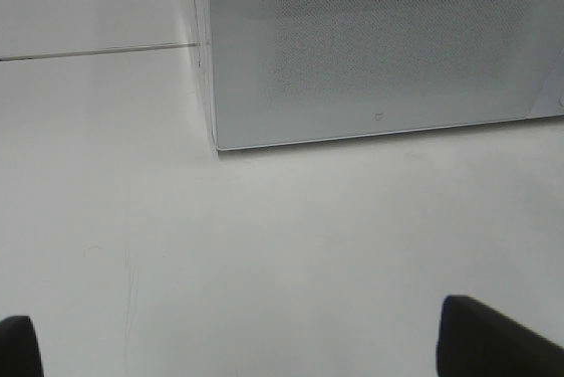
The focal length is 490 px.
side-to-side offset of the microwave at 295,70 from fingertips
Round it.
Roughly 6cm to the right for the microwave at 295,70.
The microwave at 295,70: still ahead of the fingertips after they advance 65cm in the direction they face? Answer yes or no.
No
